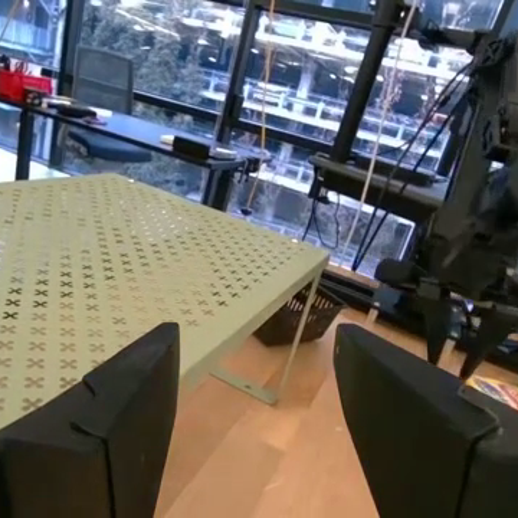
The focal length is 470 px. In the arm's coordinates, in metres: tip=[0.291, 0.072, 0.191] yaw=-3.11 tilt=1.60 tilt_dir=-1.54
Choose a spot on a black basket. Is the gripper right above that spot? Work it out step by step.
Black basket: at (276, 330)
Spot straight below the gripper: (200, 510)
Error right in the image ~ 0.110 m
Error up in the image ~ 0.386 m
Image right, in the arm's axes = (cos(yaw), sin(yaw)) = (cos(-3.11), sin(-3.11)) = (-1.000, -0.032)
Image up, in the arm's axes = (-sin(yaw), cos(yaw)) = (0.032, -1.000)
Move = error right * image right + error up * image up = 0.110 * (-1.000, -0.032) + 0.386 * (0.032, -1.000) = (-0.098, -0.390) m
Target = tip + move = (0.291, 0.072) + (-0.098, -0.390) = (0.193, -0.318) m
Distance to move = sqrt((-0.098)**2 + (-0.390)**2) = 0.402 m
Lined up (within 0.02 m)? 0.402 >= 0.02, so no
